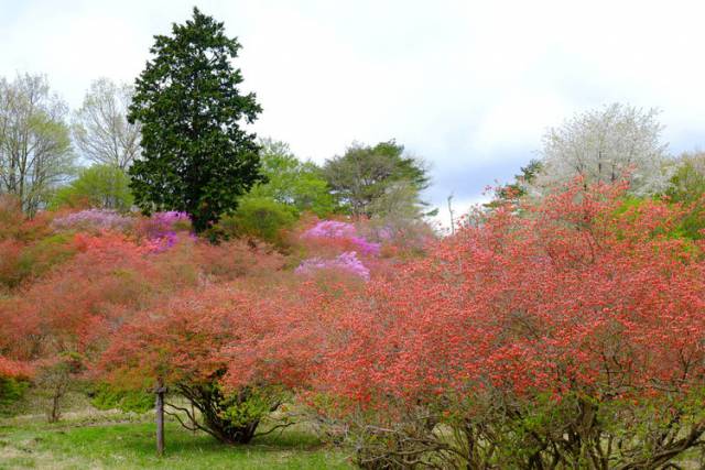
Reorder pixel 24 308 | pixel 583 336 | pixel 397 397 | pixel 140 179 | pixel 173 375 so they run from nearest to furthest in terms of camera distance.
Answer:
pixel 583 336 < pixel 397 397 < pixel 173 375 < pixel 24 308 < pixel 140 179

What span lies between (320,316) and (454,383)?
17.8 ft

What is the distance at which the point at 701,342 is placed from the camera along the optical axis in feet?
23.9

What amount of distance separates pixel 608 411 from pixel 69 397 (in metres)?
20.6

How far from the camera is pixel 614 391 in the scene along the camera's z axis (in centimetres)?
724

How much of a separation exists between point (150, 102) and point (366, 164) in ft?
74.7

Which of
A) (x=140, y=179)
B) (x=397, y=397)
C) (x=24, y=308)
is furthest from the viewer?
(x=140, y=179)

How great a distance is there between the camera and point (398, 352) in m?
8.23

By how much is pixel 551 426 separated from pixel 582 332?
166 cm

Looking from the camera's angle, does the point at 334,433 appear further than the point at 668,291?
Yes

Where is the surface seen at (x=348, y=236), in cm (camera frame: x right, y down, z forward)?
(-19, 5, 3319)

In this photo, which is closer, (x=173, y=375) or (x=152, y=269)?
(x=173, y=375)

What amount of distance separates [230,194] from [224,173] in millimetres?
1094

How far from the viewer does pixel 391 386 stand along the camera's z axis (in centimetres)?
797

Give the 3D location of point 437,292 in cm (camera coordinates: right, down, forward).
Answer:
(105, 70, 837)

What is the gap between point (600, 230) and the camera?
28.7ft

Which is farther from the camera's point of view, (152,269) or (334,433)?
(152,269)

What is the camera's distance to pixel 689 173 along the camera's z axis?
2797 centimetres

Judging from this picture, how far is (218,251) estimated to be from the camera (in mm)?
26234

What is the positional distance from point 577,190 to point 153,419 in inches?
647

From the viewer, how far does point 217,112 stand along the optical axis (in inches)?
1182

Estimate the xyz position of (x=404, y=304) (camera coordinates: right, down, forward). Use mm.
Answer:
(685, 909, 8906)

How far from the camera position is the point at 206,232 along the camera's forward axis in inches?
1144
